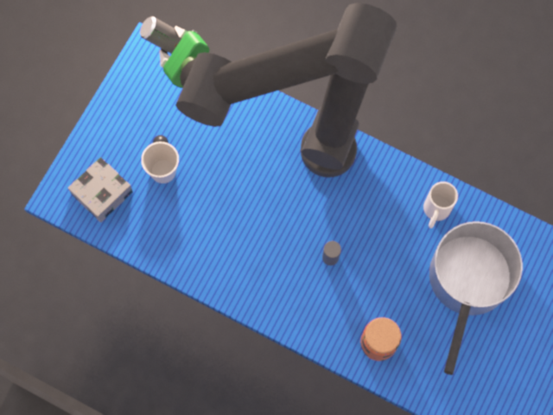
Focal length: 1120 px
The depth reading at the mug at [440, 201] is 9 ft.
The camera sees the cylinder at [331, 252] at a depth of 9 ft.
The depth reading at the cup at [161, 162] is 9 ft.
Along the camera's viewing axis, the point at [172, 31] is 8 ft out.
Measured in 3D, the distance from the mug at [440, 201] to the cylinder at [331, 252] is 1 ft.
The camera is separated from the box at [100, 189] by 9 ft.
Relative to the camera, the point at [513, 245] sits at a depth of 8 ft.
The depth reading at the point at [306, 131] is 9 ft.
